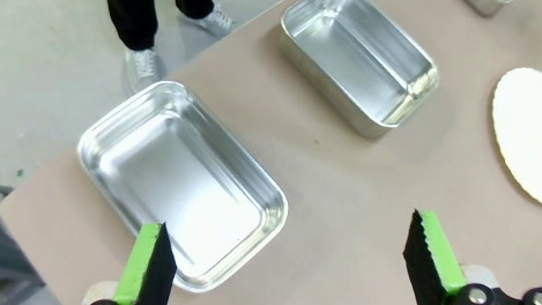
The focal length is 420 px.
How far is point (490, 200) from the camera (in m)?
0.49
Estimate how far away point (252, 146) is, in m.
0.46
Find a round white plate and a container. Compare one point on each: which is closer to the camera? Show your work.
Round white plate: at (541, 133), depth ≈ 54.2 cm
Container: at (163, 162), depth ≈ 43.0 cm
Compare the depths: 43.0 < 54.2
Closer to the camera: container
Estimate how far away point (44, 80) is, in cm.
139.4
